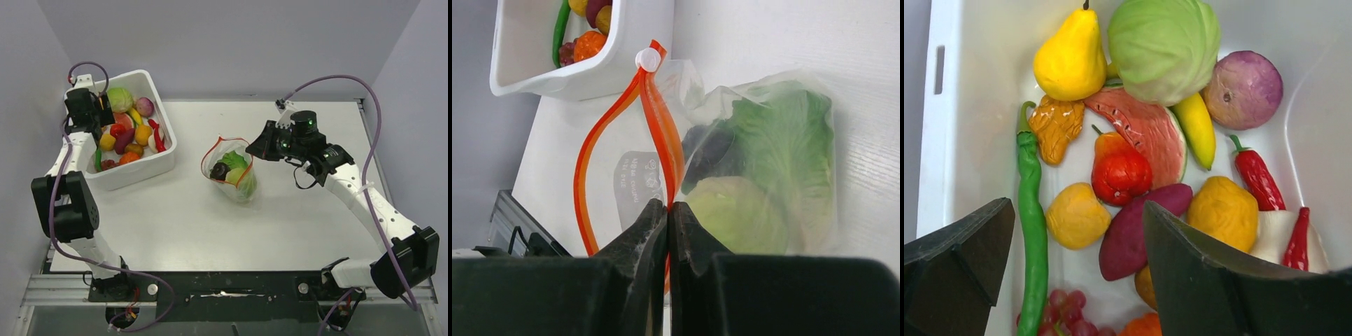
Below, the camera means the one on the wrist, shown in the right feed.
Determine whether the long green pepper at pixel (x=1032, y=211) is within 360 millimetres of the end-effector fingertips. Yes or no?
Yes.
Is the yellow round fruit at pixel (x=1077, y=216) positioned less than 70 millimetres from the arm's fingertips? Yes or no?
No.
